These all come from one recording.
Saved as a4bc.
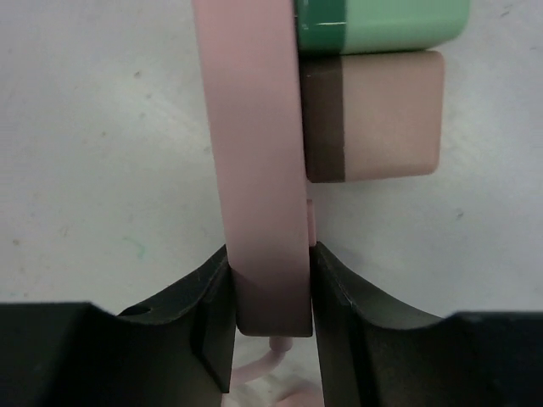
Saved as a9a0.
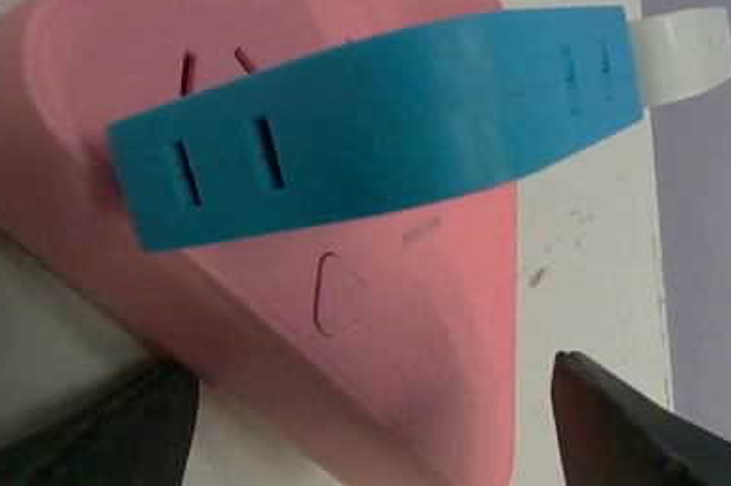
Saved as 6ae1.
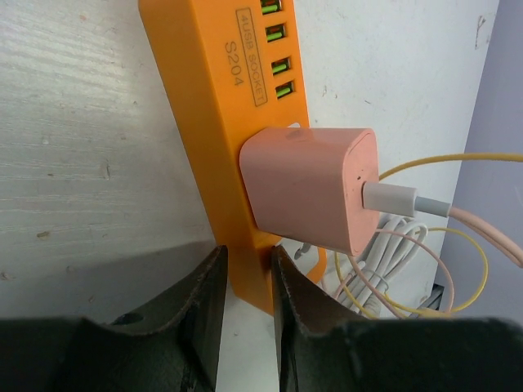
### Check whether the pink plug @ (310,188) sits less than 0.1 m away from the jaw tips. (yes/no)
Yes.

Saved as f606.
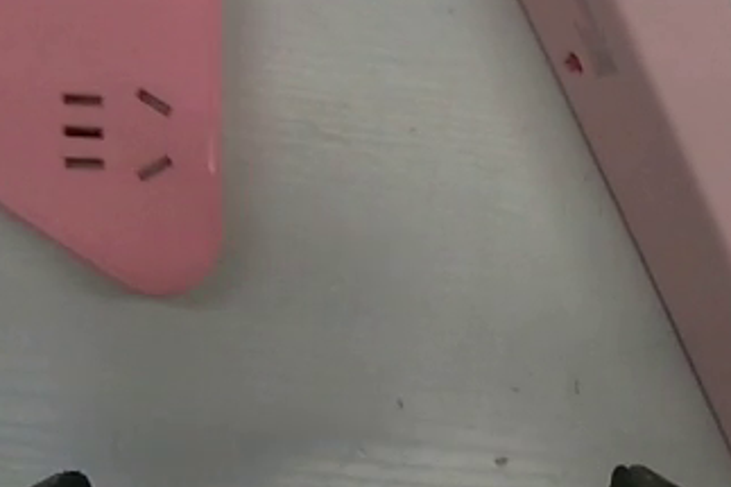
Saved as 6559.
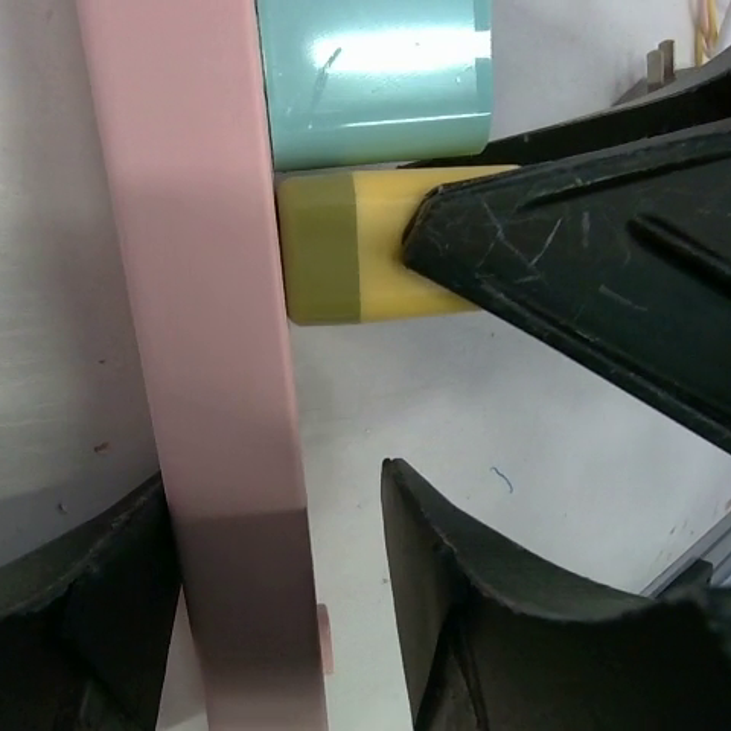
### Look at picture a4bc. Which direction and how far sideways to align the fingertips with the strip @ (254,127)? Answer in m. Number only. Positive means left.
0.006

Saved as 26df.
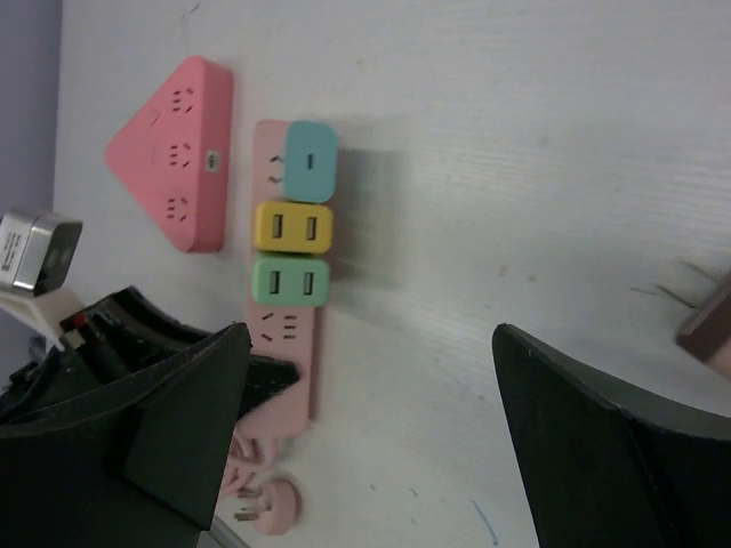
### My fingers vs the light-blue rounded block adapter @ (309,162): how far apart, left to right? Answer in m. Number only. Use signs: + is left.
0.034

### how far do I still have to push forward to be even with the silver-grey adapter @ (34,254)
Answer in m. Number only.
0.072

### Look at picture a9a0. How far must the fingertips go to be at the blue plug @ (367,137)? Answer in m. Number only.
0.090

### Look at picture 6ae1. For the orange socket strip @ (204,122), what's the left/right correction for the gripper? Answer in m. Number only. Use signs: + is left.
0.015

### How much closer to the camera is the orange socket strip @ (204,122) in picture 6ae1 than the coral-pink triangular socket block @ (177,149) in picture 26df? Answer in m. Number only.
0.229

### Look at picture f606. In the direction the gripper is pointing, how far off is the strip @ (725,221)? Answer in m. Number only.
0.073

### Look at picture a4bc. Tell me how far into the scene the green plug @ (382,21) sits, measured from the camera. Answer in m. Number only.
0.090

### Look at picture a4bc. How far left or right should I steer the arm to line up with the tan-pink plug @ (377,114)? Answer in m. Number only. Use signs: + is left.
-0.033

